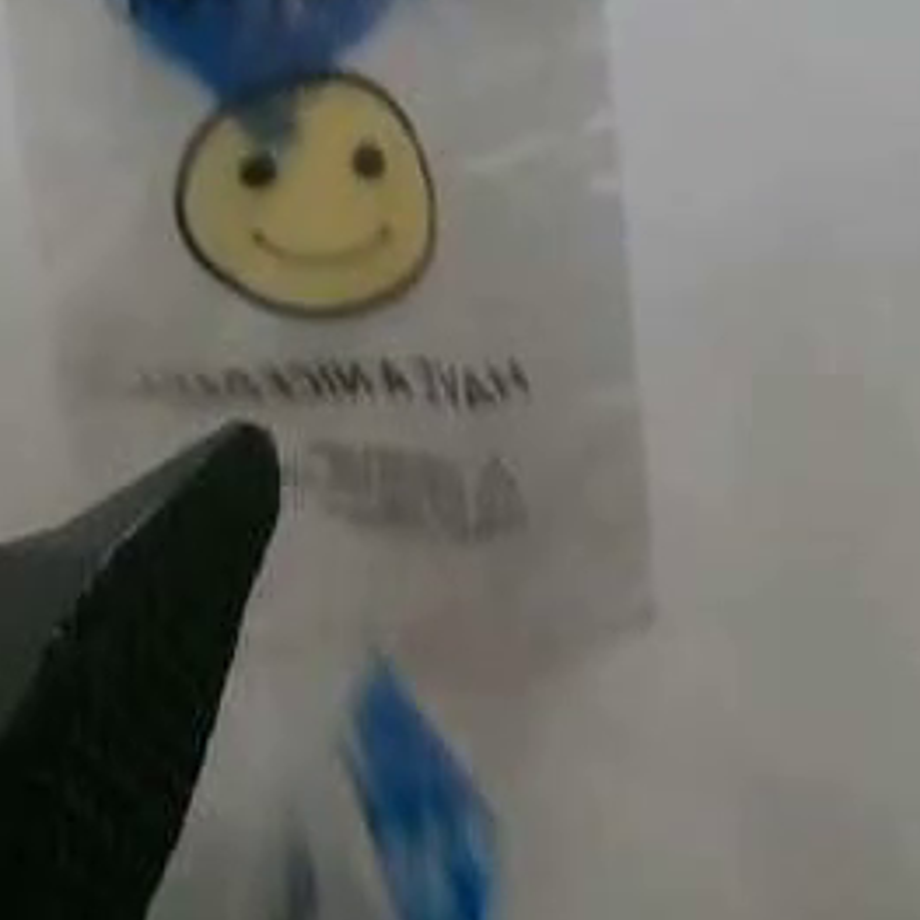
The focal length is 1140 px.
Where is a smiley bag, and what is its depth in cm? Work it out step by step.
Location: (309, 47)
Edge pixels: (31, 187), (614, 139)
Span in the image = √((614 − 31)² + (187 − 139)²) = 585 px
Real span ≈ 28.2 cm
Distance from the camera = focal length × real span / span in the image = 1140 × 28.2 / 585 = 55.0 cm
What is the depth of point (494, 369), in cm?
55.2
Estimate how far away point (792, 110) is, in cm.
52.0
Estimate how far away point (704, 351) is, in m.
0.554
